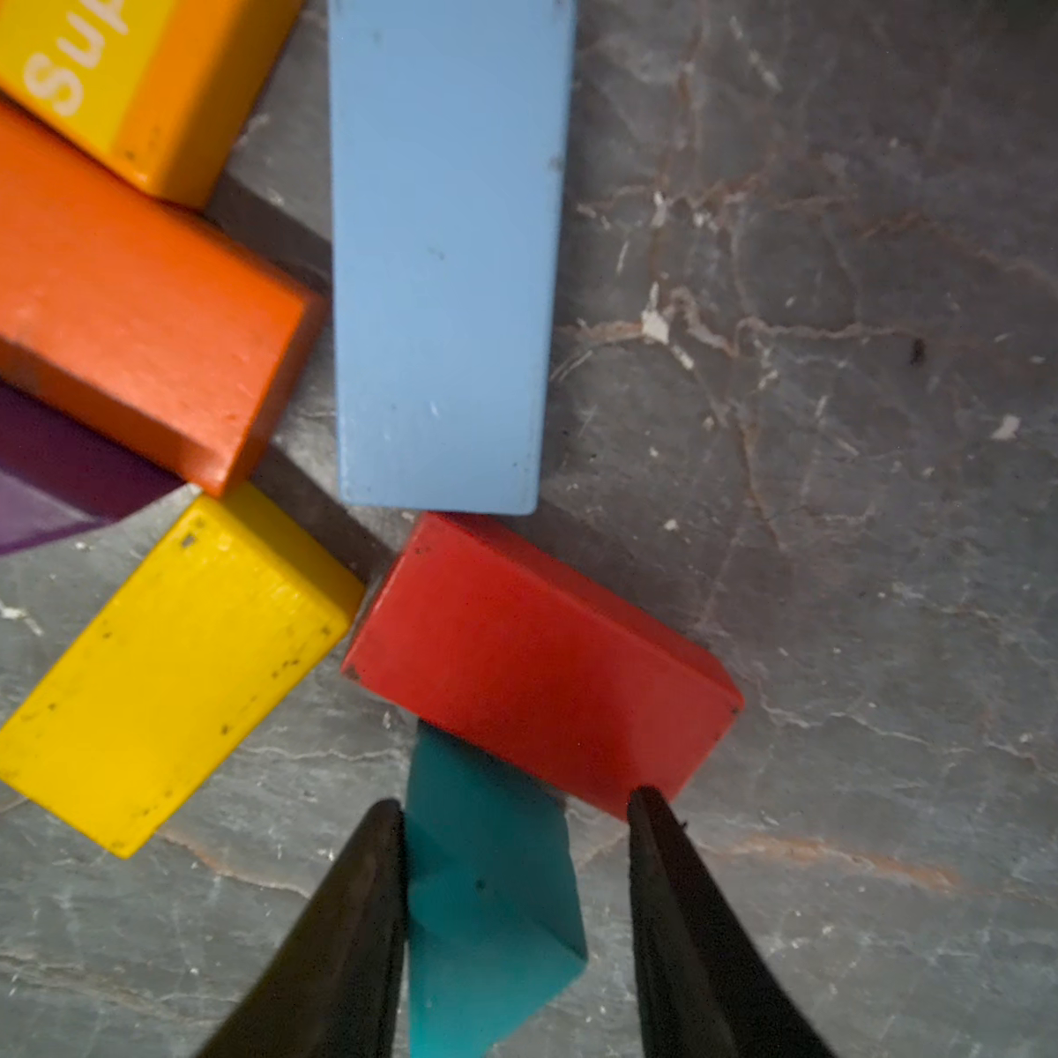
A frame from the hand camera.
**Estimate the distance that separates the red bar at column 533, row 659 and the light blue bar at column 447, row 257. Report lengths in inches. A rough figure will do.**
2 inches

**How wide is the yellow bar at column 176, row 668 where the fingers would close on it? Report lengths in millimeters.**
28 millimeters

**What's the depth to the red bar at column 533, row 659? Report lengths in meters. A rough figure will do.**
0.09 meters

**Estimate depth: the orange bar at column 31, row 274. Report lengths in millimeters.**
73 millimeters

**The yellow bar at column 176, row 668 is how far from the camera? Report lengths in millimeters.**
91 millimeters

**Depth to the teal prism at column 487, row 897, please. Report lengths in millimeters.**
83 millimeters

